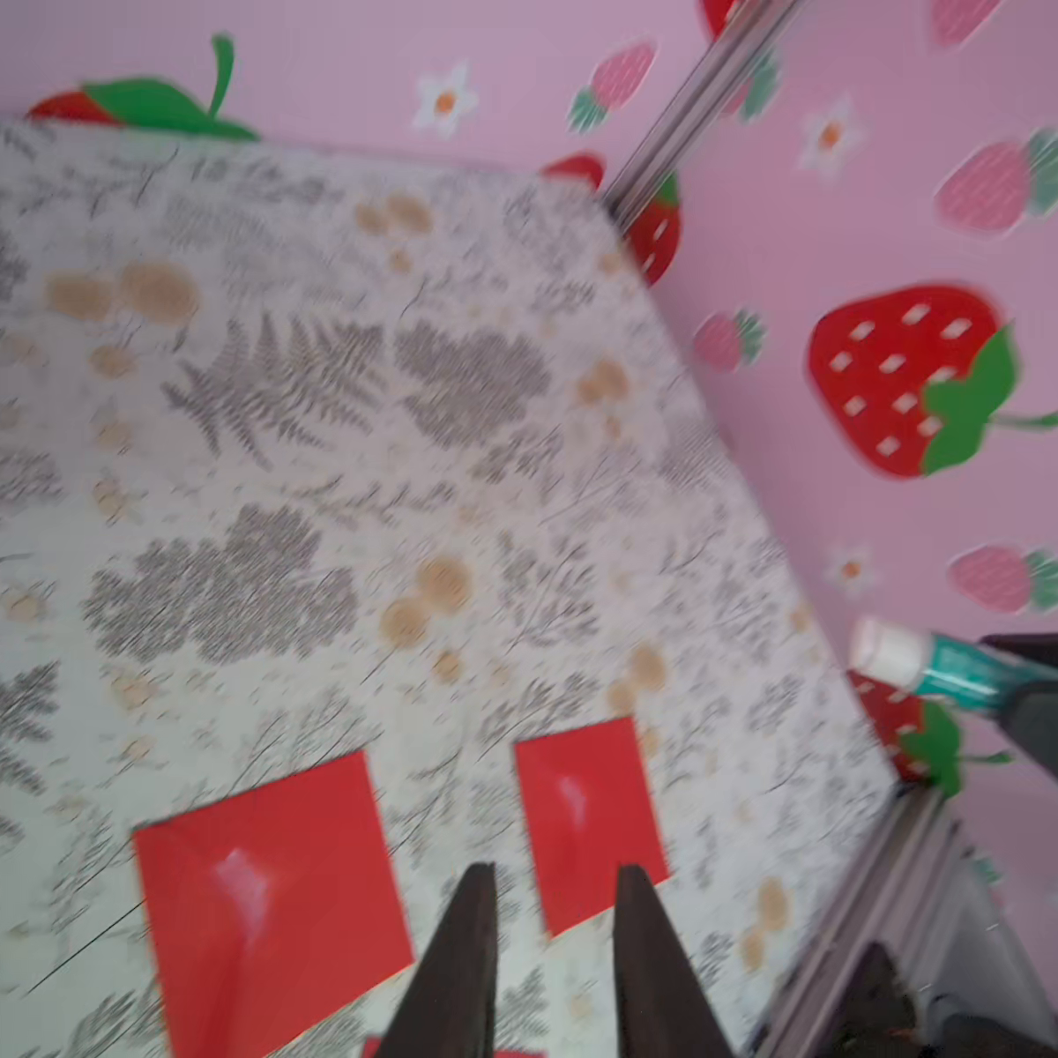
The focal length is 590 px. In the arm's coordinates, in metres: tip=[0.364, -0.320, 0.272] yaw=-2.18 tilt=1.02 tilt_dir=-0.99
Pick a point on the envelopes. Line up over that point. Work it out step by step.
Envelopes: at (273, 897)
Going straight down, the gripper lands at: (311, 860)
Gap right in the image ≈ -0.013 m
Gap up in the image ≈ -0.014 m
Image right, in the arm's axes = (cos(yaw), sin(yaw)) = (cos(-2.18), sin(-2.18)) = (-0.572, -0.820)
Image up, in the arm's axes = (-sin(yaw), cos(yaw)) = (0.820, -0.572)
Move = gap right × image right + gap up × image up = -0.013 × (-0.572, -0.820) + (-0.014) × (0.820, -0.572) = (-0.004, 0.019) m
New position = tip + move = (0.364, -0.320) + (-0.004, 0.019) = (0.360, -0.301) m
Distance to move = √((-0.004)² + 0.019²) = 0.019 m
Already lined up (within 0.02 m)? 0.019 < 0.02, so yes
